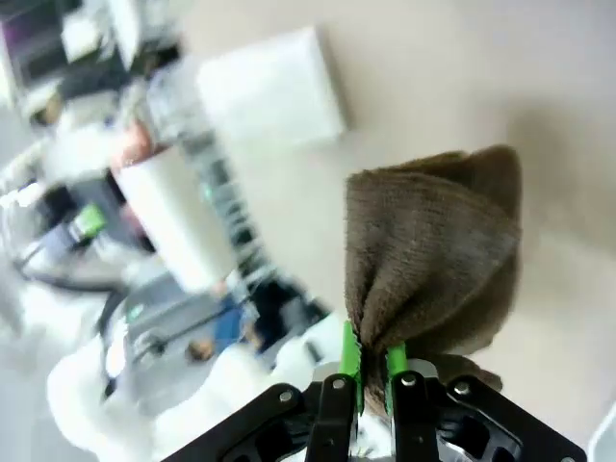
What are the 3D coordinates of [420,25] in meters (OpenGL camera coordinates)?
(0.075, 0.139, -0.188)

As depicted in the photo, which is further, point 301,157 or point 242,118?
point 301,157

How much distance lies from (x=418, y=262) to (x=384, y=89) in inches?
7.30

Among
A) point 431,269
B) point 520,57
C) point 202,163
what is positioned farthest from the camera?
point 202,163

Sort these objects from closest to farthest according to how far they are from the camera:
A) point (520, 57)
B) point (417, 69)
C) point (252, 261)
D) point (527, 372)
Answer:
1. point (520, 57)
2. point (417, 69)
3. point (527, 372)
4. point (252, 261)

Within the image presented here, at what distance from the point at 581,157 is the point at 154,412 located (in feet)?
13.551

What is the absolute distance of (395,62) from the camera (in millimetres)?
224

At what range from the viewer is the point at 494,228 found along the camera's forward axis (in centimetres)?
11.1

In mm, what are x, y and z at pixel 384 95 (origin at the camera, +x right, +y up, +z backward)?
(64, 114, -253)

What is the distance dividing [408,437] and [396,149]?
24.2 cm

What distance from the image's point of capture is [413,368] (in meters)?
0.105

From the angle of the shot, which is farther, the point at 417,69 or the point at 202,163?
the point at 202,163

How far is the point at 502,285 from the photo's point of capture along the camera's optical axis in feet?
0.441

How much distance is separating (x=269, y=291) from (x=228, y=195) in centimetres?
75.0

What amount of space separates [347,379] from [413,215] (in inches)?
2.21

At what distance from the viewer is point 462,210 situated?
10.9 cm

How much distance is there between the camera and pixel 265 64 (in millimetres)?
285

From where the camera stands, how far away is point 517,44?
0.140 m

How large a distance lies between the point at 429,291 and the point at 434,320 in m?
0.011

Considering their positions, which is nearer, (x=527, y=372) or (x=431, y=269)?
(x=431, y=269)

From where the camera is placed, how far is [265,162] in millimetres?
550

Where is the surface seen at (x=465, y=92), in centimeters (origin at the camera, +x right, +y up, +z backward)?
(10.1, 9.2, -18.9)

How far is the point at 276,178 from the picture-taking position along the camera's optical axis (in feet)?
1.782
